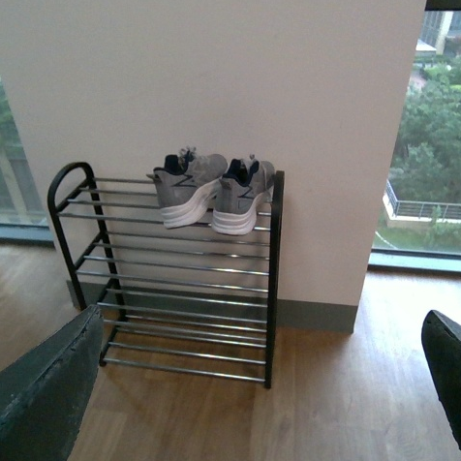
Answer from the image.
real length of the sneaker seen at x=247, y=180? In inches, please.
6.0 in.
